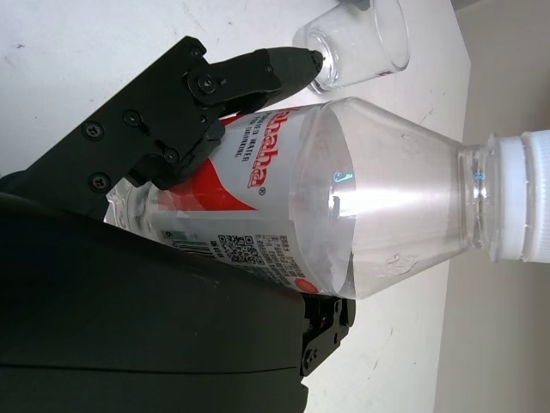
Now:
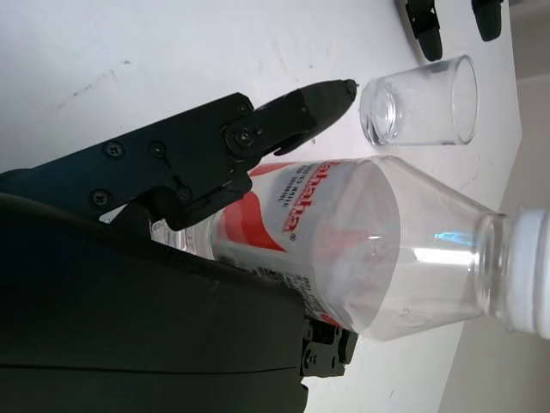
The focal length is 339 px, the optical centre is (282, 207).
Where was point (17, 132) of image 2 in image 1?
out of view
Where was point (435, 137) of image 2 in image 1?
[371, 72]
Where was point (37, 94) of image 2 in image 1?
out of view
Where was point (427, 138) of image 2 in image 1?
[364, 76]
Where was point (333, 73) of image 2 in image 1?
[257, 28]
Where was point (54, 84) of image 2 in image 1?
out of view
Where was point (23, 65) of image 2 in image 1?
out of view
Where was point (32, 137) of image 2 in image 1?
out of view
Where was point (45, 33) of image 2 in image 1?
out of view
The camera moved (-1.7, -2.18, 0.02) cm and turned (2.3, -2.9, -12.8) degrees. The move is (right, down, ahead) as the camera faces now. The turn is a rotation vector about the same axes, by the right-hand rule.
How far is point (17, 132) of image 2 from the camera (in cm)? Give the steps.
Match in image 1: out of view, so can't triangulate
Depth by eye ≈ 13.2 cm
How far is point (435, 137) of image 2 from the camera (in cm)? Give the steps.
Match in image 1: (371, 72)
Lens distortion: small
Without the rotation = (371, 72) rotated by (-2.3, 2.9, 12.8) degrees = (415, 110)
Parallax in y = 110 - 137 = -27 px
Pixels from centre = 110 - 207 = -97 px
Depth = (focal length · move down - pixels from centre · move ahead) / parallax = (339 · (-2.18) - (-97) · 0.02) / (-27) = (-739.02 - (-1.94)) / (-27) = -737.08 / (-27) = 27.3 cm
